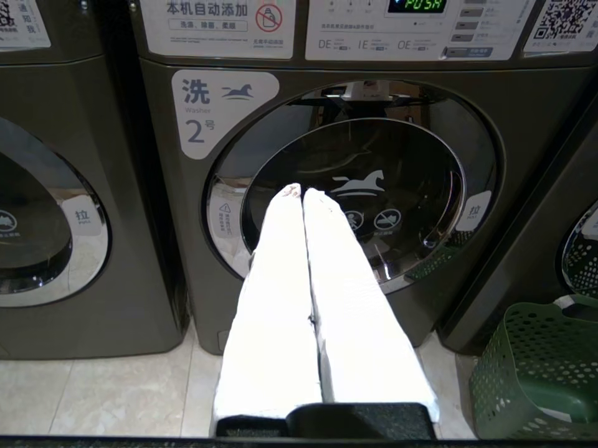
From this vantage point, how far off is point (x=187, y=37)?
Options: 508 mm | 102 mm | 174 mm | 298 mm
508 mm
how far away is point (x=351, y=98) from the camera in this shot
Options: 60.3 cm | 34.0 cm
60.3 cm
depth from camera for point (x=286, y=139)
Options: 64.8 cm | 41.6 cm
64.8 cm
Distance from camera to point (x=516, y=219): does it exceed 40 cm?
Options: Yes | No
Yes
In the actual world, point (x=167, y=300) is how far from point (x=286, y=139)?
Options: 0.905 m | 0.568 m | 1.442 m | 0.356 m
0.568 m
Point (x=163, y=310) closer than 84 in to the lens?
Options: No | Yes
Yes
